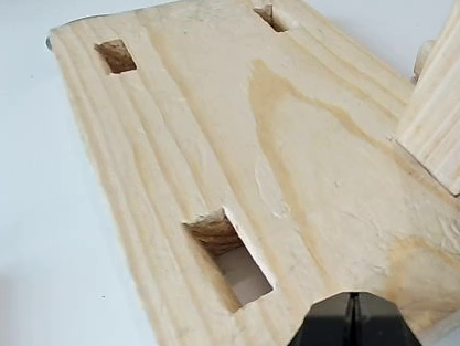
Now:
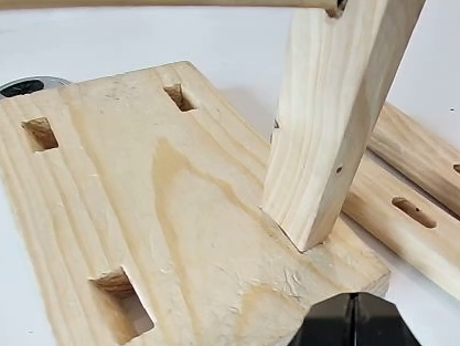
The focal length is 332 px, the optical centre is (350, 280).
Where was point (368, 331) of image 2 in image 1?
on the gripper
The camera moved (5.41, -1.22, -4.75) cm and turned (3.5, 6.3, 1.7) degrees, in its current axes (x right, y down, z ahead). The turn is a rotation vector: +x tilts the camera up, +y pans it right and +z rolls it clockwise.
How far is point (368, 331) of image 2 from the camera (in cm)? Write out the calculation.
Same point in image 1: it moves with the camera, so can't triangulate
Estimated depth ~ 7.4 cm
